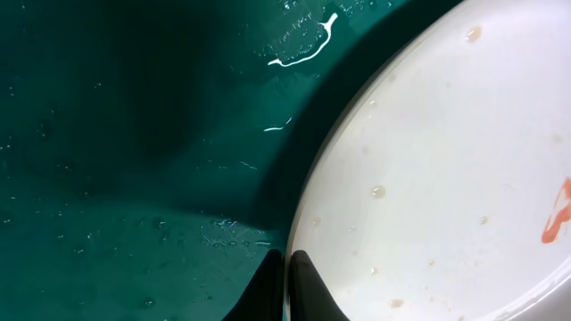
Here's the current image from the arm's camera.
**How far is the spot at (135, 134) from where the picture was taken?**
85 mm.

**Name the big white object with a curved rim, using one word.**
Plate

**what is distance of pixel (130, 263) to the camera**
100 mm.

**If you stretched a string from the spot at (135, 134) straight to pixel (227, 257), how long would it be?**
55 mm.

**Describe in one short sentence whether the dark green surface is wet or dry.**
The dark green surface is wet.

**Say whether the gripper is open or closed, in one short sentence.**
The gripper is closed, or nearly so, around the edge of the plate.

